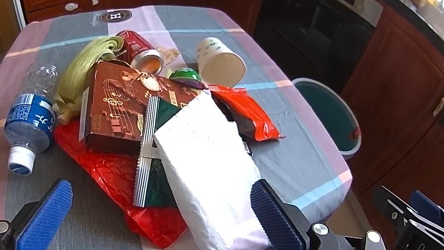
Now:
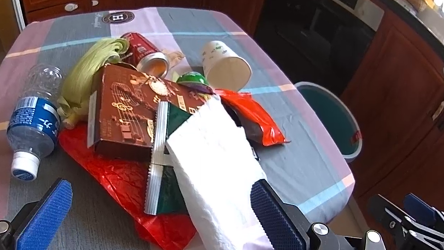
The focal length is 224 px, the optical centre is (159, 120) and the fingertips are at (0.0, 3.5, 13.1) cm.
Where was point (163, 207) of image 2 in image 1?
[152, 200]
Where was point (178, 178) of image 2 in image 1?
[166, 171]
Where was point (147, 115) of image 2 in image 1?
[137, 110]
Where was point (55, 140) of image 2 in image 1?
[51, 136]
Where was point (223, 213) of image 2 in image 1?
[213, 208]
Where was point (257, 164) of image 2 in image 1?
[249, 159]
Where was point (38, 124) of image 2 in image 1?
[34, 120]
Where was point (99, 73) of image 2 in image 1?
[93, 70]
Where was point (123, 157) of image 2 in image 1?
[114, 151]
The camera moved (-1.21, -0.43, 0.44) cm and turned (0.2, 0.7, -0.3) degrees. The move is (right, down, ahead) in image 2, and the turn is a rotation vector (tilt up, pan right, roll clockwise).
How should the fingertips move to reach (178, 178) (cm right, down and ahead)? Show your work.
Match in image 1: (166, 171)
Lens distortion: small
Without the rotation = (166, 171) rotated by (-0.2, -0.7, 0.3) degrees = (163, 172)
Parallax in x = 163 - 178 = -15 px
Pixels from centre = 163 - 159 = 4 px
Depth = (focal length · move right - pixels from centre · move ahead) / parallax = (224 · (-1.21) - 4 · 0.44) / (-15) = (-271.04 - 1.76) / (-15) = -272.8 / (-15) = 18.2 cm
Right of the camera = (x - centre x) · depth / focal length = (178 - 159) · 18.2 / 224 = 1.5 cm
Down from the camera = (y - centre y) · depth / focal length = (178 - 120) · 18.2 / 224 = 4.7 cm
Offset = (right, down, depth) - fingertips = (1.5, 4.7, 18.2) - (0.0, 3.5, 13.1) = (1.5, 1.2, 5.1) cm
Would the fingertips close on that exact spot? no
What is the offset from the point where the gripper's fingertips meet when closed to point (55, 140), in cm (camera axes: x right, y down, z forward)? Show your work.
Match in image 1: (51, 136)
Lens distortion: too large to triangulate
Depth by eye ≈ 23.6 cm
Right of the camera ≈ -11.9 cm
Down from the camera ≈ 2.3 cm
Offset = (right, down, depth) - fingertips = (-11.9, 2.3, 23.6) - (0.0, 3.5, 13.1) = (-11.9, -1.2, 10.5) cm
Would the fingertips close on that exact spot? no
